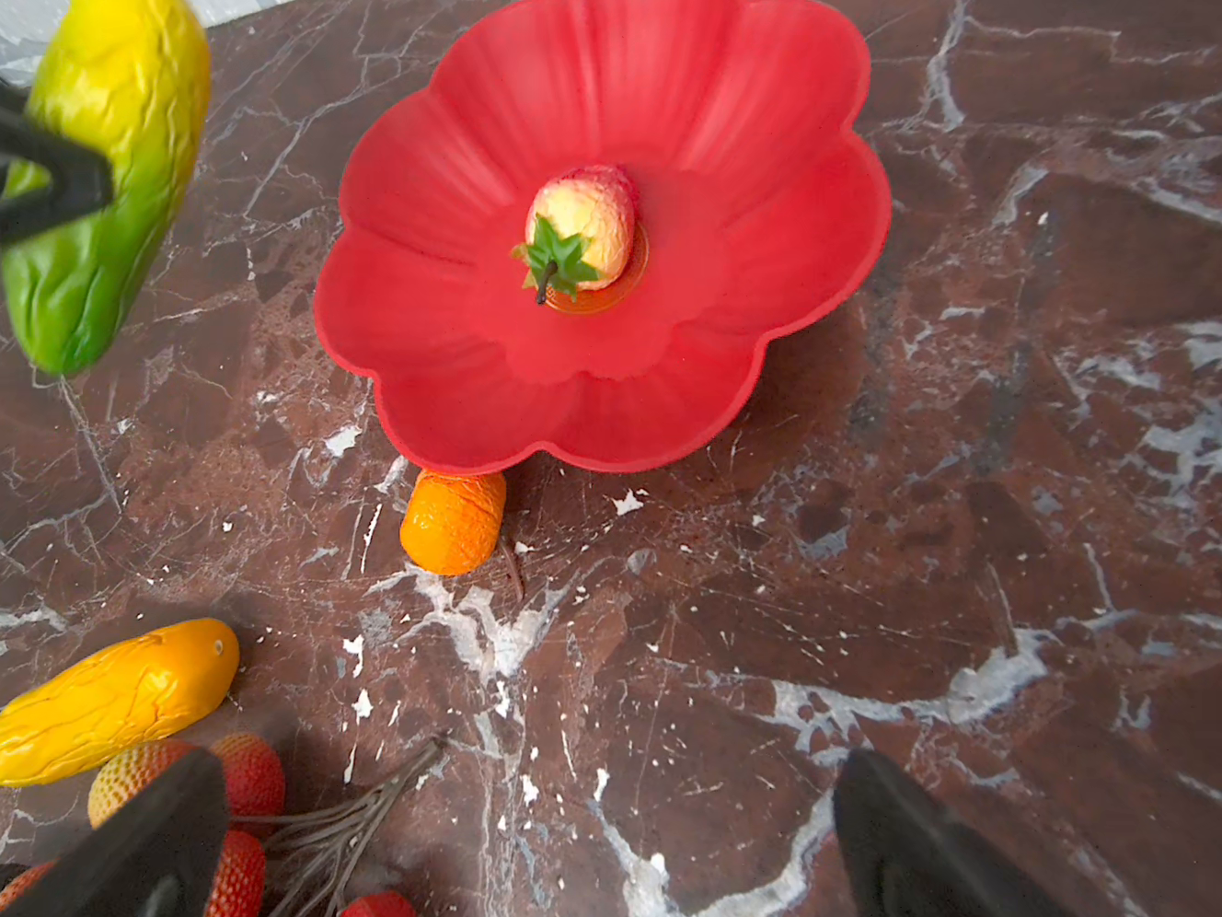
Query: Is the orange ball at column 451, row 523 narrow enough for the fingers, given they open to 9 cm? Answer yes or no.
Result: yes
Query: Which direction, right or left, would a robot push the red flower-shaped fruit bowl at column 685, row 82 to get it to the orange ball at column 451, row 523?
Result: left
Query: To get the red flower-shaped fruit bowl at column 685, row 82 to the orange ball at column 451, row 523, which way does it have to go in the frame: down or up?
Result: down
